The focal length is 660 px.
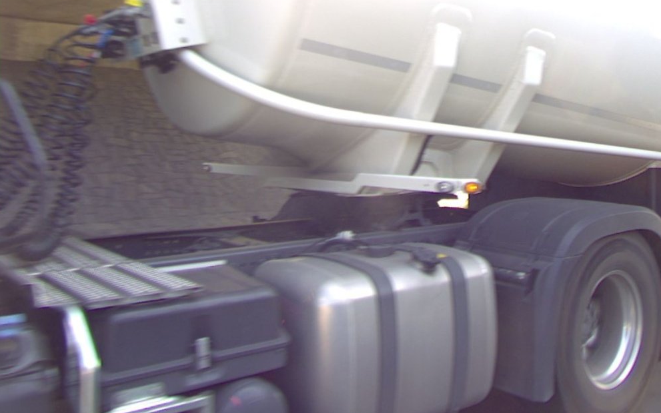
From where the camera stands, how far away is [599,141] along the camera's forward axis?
13.0ft

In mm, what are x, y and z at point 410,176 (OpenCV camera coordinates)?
(438, -154, 3558)

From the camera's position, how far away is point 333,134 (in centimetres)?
347

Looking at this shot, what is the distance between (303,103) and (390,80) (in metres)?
0.47

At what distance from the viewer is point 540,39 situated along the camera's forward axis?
3.38 metres

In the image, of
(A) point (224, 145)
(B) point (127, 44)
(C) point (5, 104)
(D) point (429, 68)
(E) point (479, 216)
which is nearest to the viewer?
(C) point (5, 104)

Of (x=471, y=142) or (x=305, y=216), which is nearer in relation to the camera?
(x=471, y=142)

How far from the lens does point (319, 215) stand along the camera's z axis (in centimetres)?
518

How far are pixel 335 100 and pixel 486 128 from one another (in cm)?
84

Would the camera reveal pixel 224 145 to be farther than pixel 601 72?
No

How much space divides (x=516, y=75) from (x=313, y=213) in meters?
2.22

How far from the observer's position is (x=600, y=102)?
3.82 meters

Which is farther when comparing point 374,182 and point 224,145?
point 374,182

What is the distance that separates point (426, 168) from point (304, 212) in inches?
67.1

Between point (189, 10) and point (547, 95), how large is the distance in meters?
2.30

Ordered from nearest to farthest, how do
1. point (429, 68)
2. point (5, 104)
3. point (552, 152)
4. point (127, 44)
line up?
point (5, 104), point (127, 44), point (429, 68), point (552, 152)

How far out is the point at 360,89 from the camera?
313 centimetres

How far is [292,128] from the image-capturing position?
11.5 ft

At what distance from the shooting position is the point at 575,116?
3907 mm

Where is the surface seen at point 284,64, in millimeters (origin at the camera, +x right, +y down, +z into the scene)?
(-217, -660, 3175)

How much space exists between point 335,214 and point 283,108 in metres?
1.63

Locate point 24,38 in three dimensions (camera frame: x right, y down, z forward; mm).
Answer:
(-800, -428, 1778)

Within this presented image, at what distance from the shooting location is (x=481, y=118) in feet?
11.3
